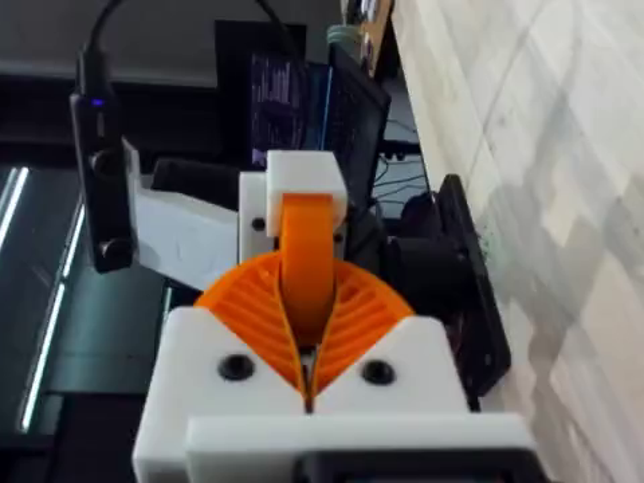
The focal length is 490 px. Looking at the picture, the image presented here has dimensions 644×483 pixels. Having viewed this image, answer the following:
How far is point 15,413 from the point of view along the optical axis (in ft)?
7.92

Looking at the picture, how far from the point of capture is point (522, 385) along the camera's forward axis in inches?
13.75

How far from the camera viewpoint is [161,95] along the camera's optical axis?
135.20 inches

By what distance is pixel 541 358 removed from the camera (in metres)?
0.33

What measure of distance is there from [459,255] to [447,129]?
6.39 inches

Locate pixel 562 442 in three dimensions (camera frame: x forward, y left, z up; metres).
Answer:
(0.300, -0.142, -0.119)

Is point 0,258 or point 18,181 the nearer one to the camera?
point 0,258

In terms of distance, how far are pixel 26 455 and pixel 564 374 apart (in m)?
2.36

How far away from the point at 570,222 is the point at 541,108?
89 millimetres

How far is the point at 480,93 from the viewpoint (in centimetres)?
43.9

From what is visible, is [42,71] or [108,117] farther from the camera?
[42,71]

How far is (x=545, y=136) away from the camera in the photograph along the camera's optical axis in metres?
0.34

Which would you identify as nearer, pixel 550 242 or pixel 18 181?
pixel 550 242

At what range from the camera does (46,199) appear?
121.22 inches

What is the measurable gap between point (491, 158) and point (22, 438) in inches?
91.59

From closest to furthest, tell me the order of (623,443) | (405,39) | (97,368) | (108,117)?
(623,443) < (108,117) < (405,39) < (97,368)

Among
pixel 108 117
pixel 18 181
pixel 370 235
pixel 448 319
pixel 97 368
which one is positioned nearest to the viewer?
pixel 108 117

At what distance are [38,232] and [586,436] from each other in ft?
10.78

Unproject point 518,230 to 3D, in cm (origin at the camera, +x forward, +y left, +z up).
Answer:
(36.4, -14.2, 0.8)

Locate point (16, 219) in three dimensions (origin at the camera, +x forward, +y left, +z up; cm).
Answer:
(295.8, 190.2, 13.8)

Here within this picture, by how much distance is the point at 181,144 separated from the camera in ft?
10.60

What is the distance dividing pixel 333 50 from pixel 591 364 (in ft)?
2.98

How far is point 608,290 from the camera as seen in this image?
0.27m
